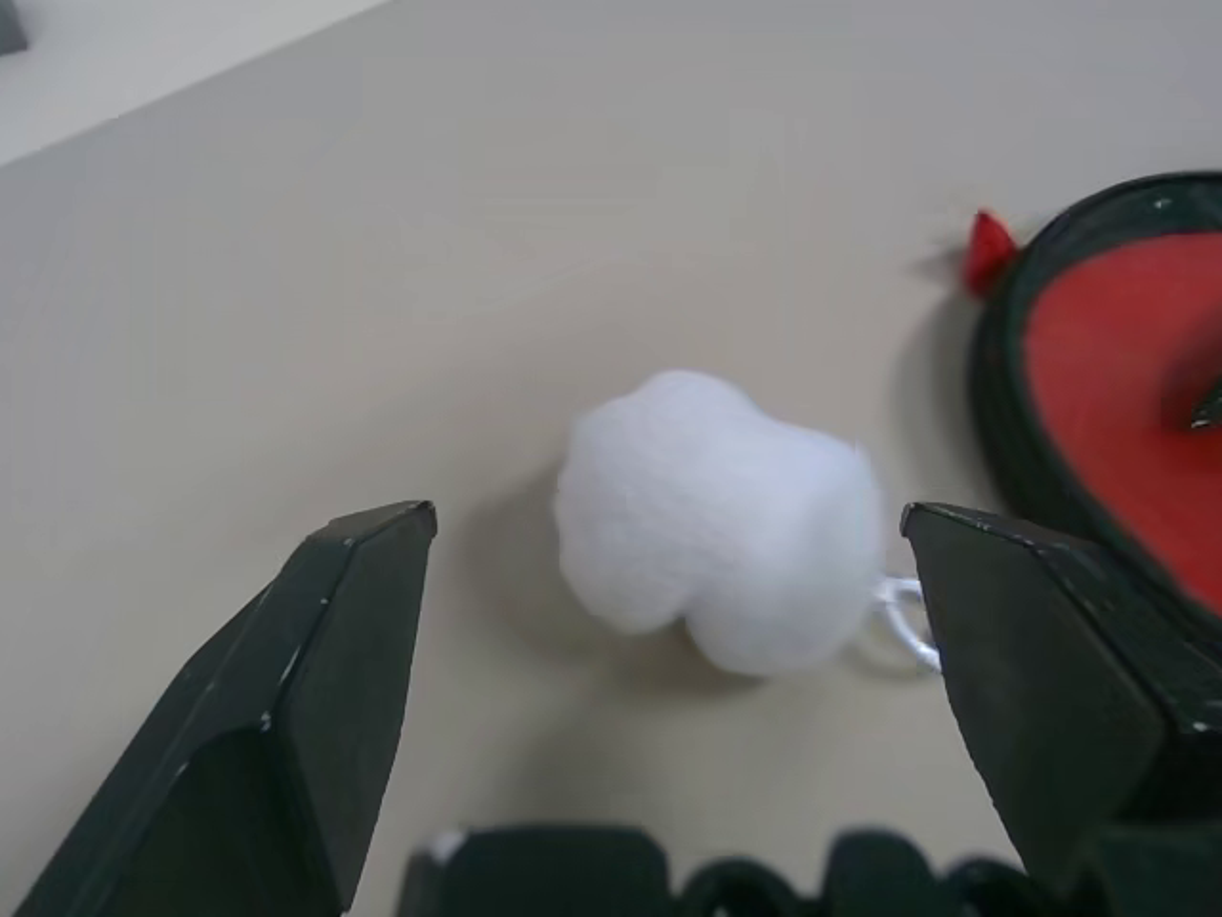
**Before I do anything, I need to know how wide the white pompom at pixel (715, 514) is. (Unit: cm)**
3.9 cm or so.

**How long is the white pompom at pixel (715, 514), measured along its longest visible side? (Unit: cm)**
close to 5.9 cm

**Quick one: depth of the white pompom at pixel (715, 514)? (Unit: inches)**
That's 4.8 in.

